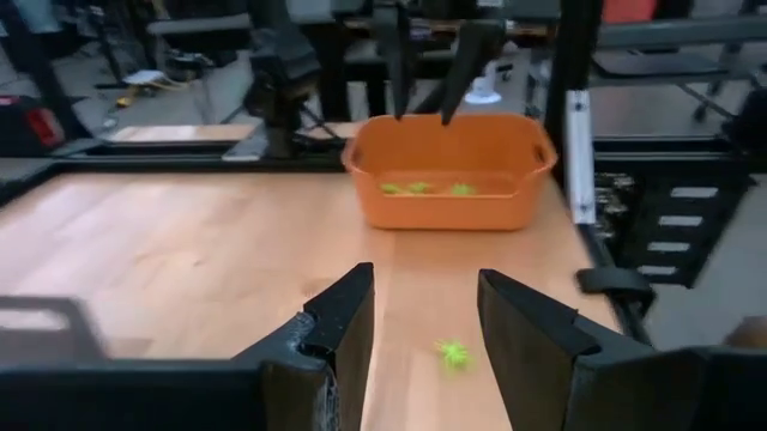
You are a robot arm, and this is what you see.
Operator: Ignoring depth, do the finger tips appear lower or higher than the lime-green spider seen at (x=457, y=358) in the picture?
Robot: higher
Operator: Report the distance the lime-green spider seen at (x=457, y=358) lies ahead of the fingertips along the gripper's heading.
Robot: 13.8 cm
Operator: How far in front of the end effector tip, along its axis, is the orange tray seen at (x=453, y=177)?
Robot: 38.9 cm
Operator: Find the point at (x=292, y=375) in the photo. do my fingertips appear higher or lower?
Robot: higher
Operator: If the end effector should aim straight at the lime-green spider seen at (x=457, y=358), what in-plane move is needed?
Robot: 4.1 cm right, 13.9 cm down
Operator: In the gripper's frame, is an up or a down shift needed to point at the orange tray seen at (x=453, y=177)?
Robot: down
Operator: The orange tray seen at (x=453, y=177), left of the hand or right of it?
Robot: right
